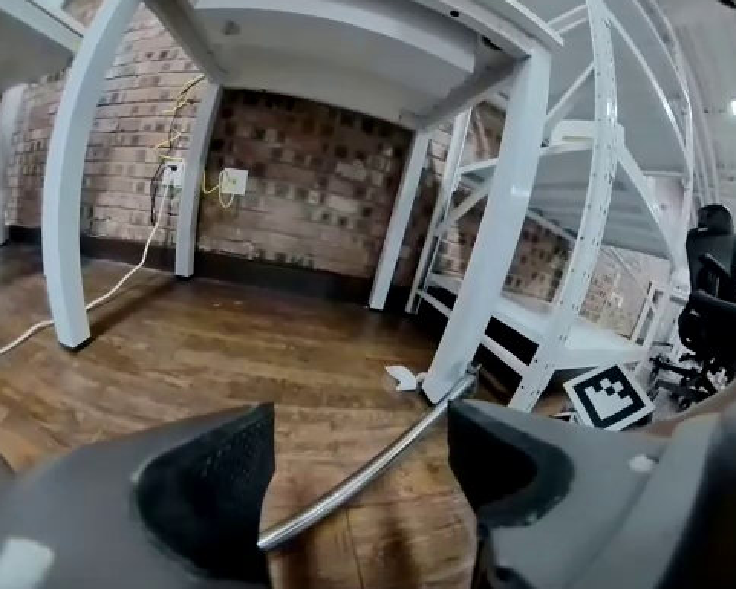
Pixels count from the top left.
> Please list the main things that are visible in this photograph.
The photograph shows a white table, a white shelving unit, a brick wall, wall outlets with cables, a wooden floor, a metal rod, a black chair, a black-and-white patterned panel and the gripper's jaws.
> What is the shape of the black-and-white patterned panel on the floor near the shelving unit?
The panel is square.
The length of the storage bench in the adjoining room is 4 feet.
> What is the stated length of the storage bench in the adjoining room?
The stated length of the storage bench is 4 feet.
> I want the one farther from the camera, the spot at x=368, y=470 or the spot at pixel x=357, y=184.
spot at pixel x=357, y=184
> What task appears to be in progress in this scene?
The gripper appears to be reaching for or picking up a metal rod near the leg of a table.
